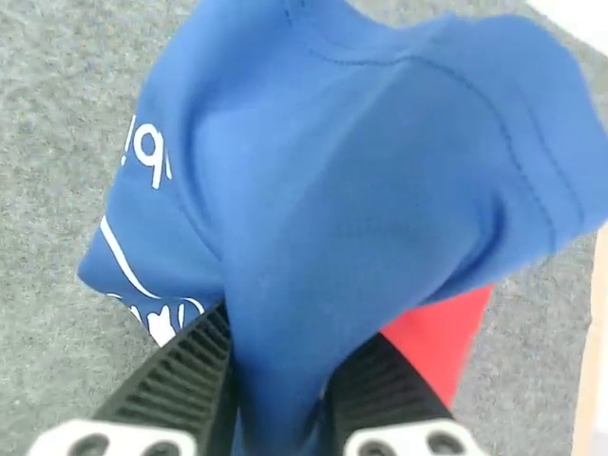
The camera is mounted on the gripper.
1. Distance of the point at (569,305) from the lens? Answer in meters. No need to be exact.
0.43 meters
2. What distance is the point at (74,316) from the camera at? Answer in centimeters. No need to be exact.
26 centimeters
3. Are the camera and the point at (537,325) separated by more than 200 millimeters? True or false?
true
